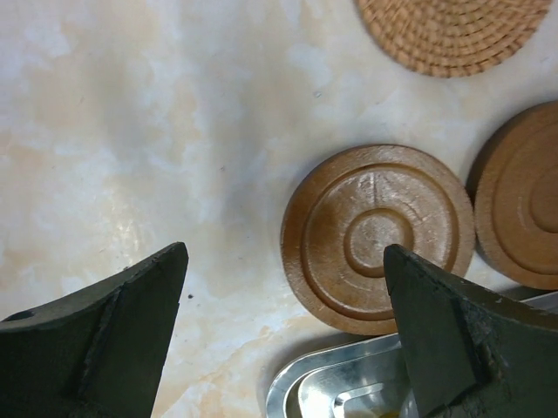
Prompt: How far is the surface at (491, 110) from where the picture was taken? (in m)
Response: 0.187

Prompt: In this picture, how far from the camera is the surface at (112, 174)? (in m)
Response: 0.179

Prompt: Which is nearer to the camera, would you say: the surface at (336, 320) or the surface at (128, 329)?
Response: surface at (128, 329)

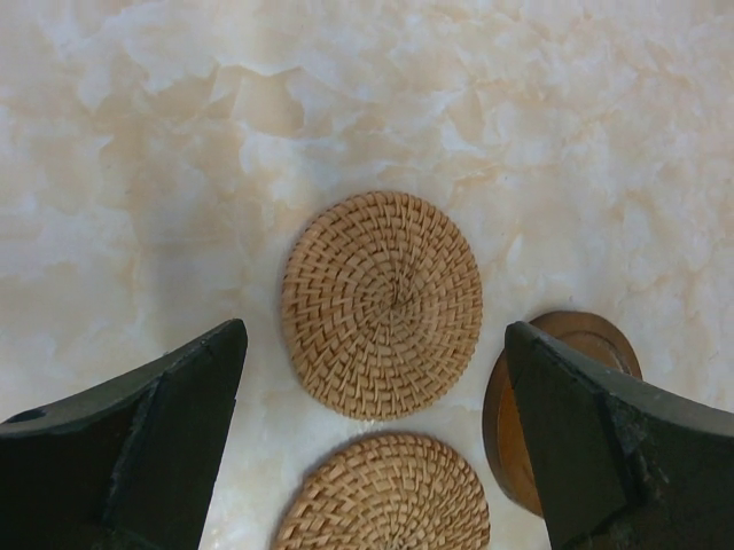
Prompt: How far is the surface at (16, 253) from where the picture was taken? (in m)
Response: 0.144

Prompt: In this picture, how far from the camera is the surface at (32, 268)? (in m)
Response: 0.146

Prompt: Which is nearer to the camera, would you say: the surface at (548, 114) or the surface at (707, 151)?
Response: surface at (548, 114)

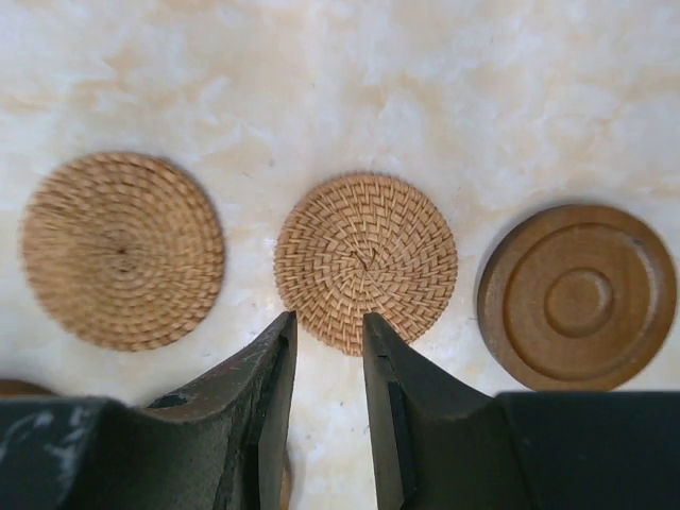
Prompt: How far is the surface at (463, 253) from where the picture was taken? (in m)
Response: 0.231

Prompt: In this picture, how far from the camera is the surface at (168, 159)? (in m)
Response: 0.216

